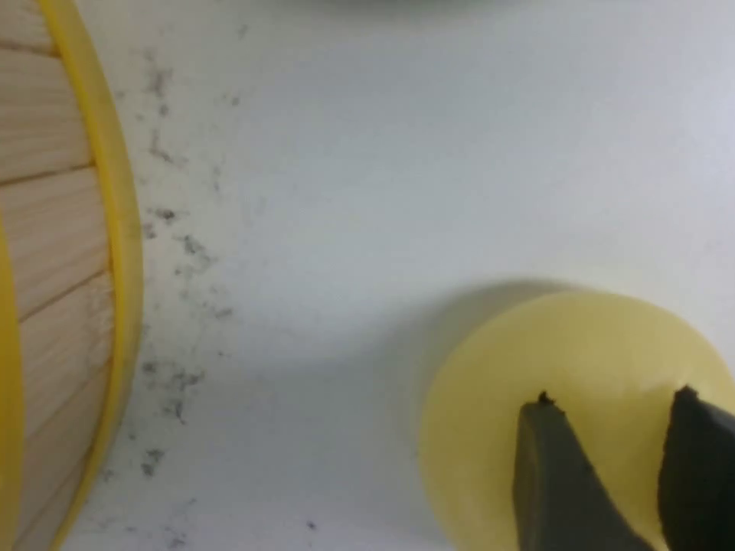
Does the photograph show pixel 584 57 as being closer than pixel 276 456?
Yes

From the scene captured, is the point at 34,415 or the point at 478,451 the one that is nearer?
the point at 34,415

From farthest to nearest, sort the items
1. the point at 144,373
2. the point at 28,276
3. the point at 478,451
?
the point at 144,373 → the point at 478,451 → the point at 28,276

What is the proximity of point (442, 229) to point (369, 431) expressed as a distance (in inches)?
1.77

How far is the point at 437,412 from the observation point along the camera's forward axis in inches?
5.14

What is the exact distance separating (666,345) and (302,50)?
82 mm

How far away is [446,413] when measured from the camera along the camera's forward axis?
128 mm

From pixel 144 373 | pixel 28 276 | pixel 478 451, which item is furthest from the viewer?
pixel 144 373

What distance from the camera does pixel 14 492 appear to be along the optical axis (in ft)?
0.282

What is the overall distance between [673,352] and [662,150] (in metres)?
0.037

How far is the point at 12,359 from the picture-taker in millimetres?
80

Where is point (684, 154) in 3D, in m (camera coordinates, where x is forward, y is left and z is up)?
(0.130, -0.057, 0.022)

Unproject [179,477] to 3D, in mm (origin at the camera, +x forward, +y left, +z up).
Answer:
(149, 41, -44)

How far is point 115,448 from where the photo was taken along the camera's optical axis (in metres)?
0.148

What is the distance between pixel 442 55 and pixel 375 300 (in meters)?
0.048

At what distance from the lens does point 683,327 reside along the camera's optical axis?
0.406 ft

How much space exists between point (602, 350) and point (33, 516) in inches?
3.78

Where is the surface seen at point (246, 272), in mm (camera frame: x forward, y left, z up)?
(138, 24, 1)

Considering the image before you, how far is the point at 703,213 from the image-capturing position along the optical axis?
0.132 meters

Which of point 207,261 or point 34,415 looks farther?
point 207,261

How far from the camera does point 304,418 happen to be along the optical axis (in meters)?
0.145

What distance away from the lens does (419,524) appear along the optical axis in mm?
149

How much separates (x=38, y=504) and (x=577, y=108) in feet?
0.373
